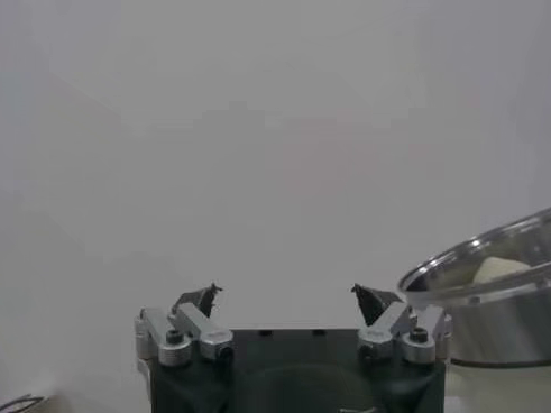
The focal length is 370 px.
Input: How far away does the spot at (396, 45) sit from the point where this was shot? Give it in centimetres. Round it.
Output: Around 62 centimetres.
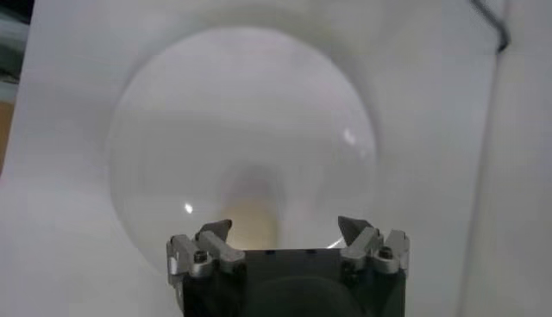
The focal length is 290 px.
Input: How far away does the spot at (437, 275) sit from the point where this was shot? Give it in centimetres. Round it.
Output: Around 39 centimetres.
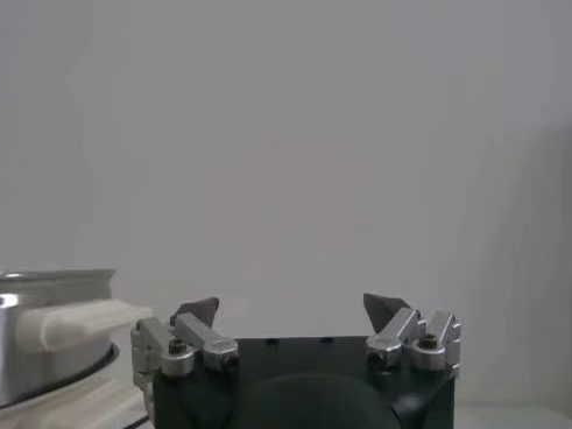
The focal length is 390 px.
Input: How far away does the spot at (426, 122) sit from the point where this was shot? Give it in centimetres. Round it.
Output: Around 65 centimetres.
